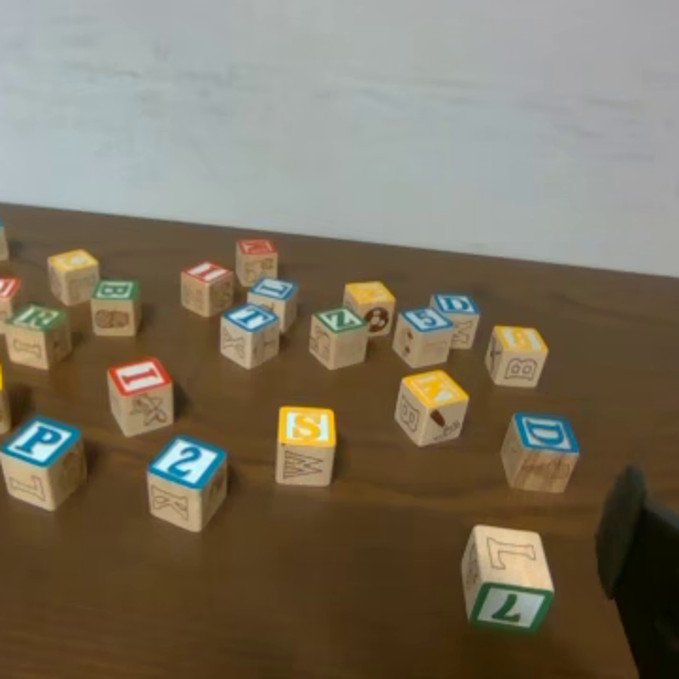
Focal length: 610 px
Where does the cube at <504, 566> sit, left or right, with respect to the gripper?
Right
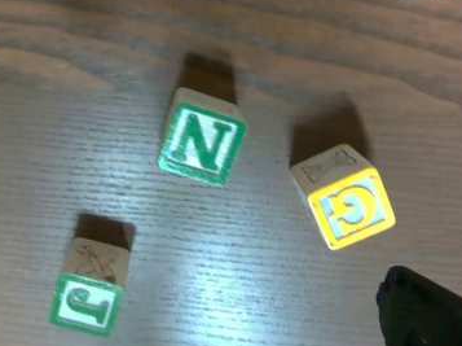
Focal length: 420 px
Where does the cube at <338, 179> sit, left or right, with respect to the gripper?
Right
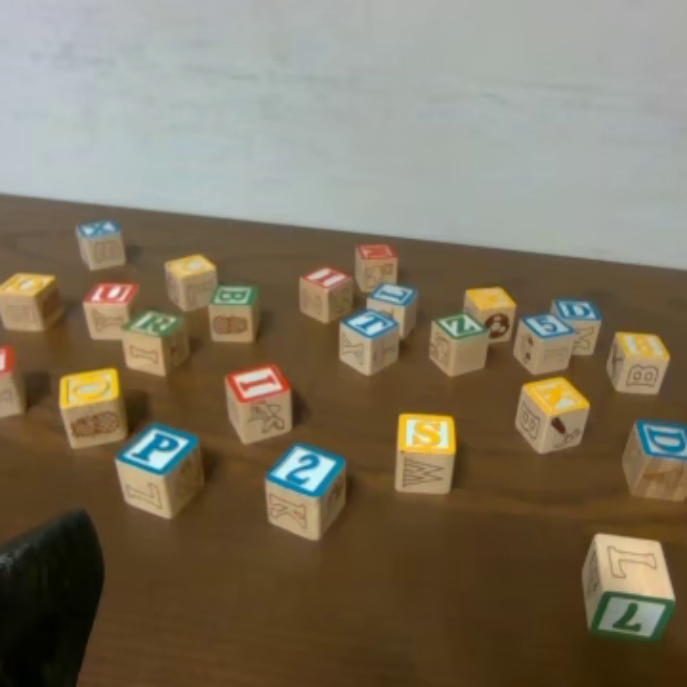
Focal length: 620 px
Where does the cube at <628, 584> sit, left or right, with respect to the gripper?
Right
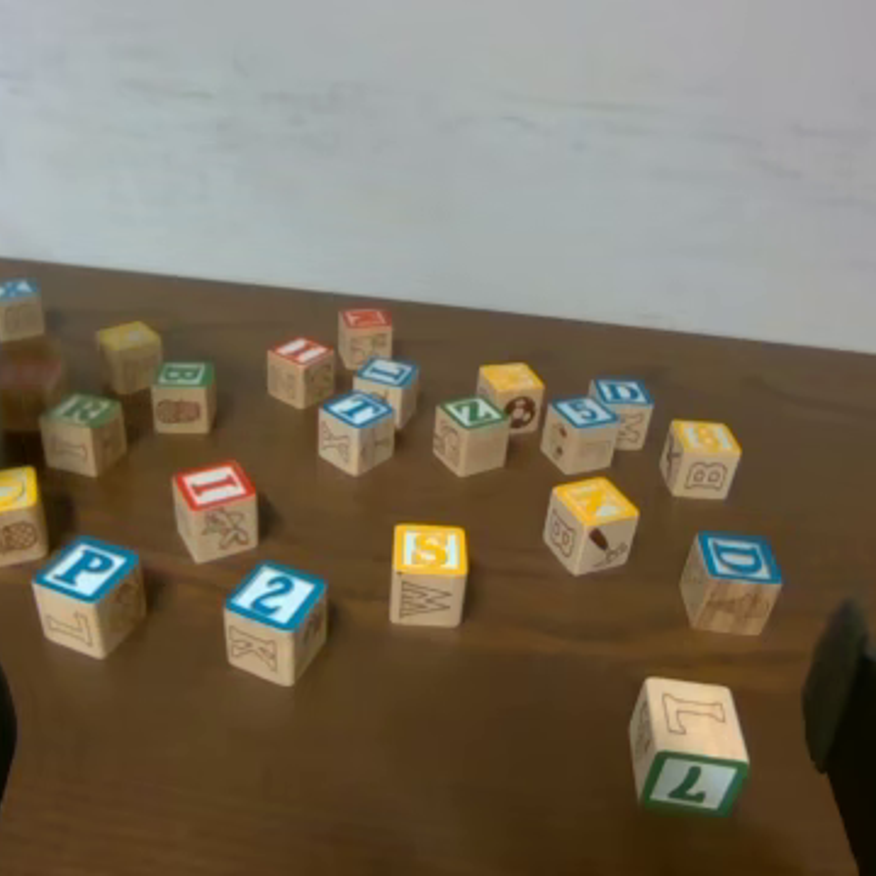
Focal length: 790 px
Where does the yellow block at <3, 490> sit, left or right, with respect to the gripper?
Left
